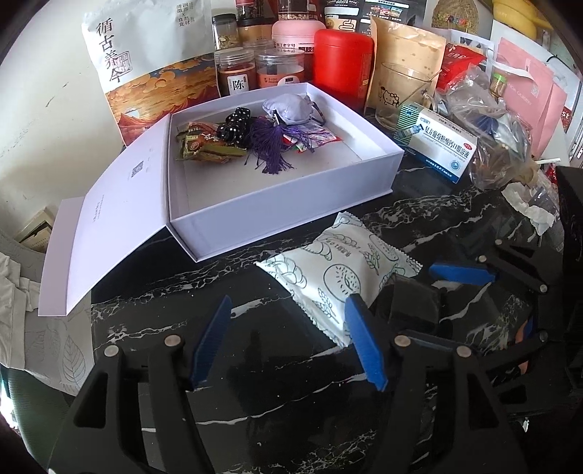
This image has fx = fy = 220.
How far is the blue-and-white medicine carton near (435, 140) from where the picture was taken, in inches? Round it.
about 9 inches
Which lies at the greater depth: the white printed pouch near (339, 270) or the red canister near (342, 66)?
the red canister
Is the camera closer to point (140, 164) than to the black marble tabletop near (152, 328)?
no
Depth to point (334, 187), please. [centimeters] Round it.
about 19 centimeters
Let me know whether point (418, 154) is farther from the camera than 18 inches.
no
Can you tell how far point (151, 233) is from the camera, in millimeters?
about 146 millimeters
